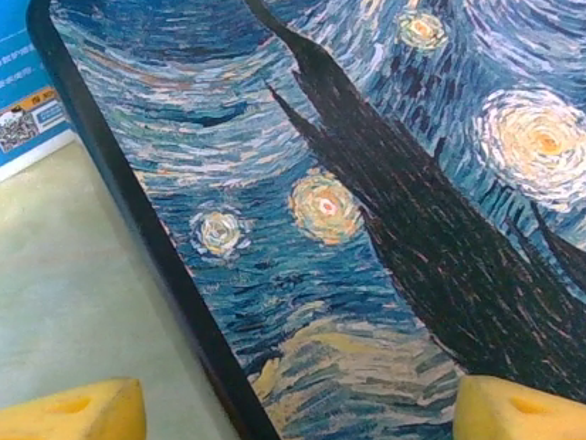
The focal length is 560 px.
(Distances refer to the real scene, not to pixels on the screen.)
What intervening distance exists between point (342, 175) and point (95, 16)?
0.066 meters

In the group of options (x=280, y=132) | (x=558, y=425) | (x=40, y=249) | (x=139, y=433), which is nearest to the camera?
(x=558, y=425)

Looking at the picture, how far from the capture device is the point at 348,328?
0.100 metres

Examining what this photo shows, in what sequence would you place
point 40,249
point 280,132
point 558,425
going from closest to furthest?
point 558,425, point 280,132, point 40,249

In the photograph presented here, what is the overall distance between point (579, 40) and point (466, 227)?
6.6cm

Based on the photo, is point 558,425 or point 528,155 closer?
point 558,425

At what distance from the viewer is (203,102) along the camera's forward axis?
0.384 ft

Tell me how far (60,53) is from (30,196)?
0.289ft

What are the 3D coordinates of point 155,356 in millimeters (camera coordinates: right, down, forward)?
(-43, 42, 175)

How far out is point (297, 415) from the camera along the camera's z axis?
0.305ft

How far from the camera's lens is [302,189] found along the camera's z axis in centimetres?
11.1

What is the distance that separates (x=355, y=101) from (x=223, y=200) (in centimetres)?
3.8

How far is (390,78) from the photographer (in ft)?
0.412

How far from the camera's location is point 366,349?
9.9cm

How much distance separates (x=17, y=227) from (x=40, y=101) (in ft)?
0.154

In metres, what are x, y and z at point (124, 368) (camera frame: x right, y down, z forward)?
(-0.052, 0.045, 0.172)

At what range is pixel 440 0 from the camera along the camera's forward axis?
0.138 meters

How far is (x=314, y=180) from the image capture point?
11.2cm

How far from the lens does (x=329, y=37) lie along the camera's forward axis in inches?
5.06

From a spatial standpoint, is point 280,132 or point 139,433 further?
point 280,132

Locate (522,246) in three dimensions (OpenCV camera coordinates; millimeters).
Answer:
(46, 5, 112)

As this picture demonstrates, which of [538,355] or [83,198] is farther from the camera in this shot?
[83,198]

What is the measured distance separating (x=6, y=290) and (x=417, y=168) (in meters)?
0.136
